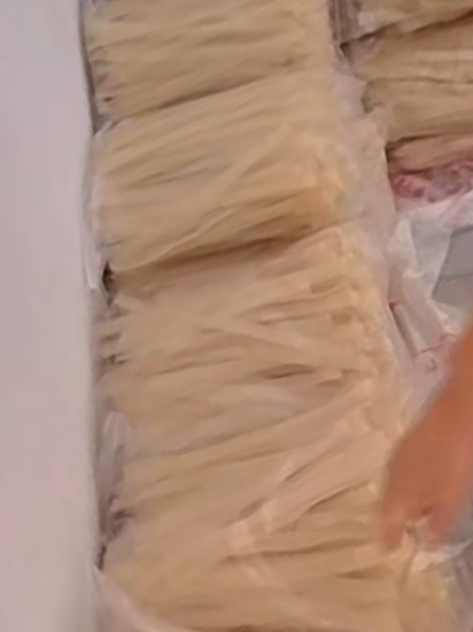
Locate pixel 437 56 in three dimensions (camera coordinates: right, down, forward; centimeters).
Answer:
(32.0, -41.1, 134.2)

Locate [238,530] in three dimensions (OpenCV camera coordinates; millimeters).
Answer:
(2, 206, 844)

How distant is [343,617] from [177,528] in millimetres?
196

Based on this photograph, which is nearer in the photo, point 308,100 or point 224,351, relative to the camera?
point 224,351

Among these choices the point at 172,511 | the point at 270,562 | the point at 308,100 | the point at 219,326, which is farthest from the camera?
the point at 308,100

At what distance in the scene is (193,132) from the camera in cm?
111.2

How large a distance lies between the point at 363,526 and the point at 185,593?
0.18 metres

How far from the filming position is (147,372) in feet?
3.28

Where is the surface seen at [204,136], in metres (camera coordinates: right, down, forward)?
(-0.040, -0.232, 1.101)

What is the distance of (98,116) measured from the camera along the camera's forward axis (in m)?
1.24

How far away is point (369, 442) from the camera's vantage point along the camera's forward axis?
837 mm

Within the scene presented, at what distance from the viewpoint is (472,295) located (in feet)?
4.22

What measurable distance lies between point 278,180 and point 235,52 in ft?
0.83

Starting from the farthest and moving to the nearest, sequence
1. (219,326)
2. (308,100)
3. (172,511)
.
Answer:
(308,100), (219,326), (172,511)

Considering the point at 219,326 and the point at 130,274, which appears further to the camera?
the point at 130,274

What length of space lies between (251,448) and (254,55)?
0.55 metres

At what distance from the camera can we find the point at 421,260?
1.33 meters

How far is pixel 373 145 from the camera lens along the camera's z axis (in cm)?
123.3

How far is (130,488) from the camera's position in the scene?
950mm

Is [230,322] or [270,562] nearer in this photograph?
[270,562]

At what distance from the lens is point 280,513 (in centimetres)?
83.7

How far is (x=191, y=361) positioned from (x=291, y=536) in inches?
10.01

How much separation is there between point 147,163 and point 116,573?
0.52 metres
